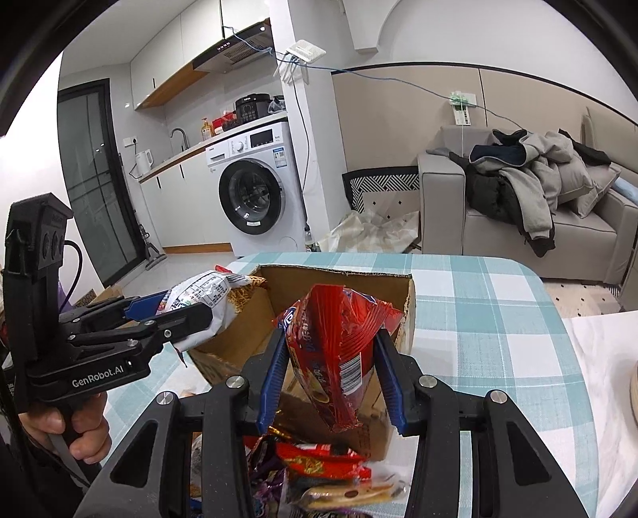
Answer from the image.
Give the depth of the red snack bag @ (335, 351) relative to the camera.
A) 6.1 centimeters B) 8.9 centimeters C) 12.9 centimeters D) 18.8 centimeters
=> B)
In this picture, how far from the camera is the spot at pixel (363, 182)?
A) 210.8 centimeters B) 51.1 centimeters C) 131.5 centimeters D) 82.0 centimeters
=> A)
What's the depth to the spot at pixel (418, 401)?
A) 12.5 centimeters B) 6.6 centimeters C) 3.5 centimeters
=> B)
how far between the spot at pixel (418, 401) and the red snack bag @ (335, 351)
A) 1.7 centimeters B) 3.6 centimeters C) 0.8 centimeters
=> B)
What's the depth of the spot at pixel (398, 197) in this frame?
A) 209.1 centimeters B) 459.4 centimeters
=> A)
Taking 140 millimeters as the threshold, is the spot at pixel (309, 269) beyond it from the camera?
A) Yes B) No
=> A)
